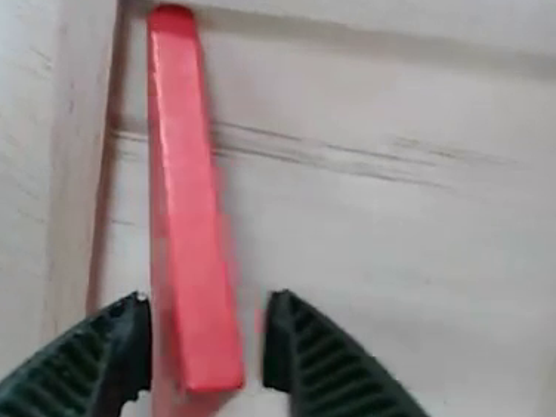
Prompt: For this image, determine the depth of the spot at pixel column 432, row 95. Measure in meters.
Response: 0.132 m

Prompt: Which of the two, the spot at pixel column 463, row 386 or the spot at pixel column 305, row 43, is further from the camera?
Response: the spot at pixel column 463, row 386

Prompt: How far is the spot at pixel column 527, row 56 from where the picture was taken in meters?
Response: 0.130 m

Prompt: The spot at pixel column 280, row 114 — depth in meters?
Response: 0.132 m

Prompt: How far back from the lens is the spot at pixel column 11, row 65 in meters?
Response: 0.129 m

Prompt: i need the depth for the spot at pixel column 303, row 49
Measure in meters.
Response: 0.129 m

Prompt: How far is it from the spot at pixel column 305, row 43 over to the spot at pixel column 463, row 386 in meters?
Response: 0.082 m

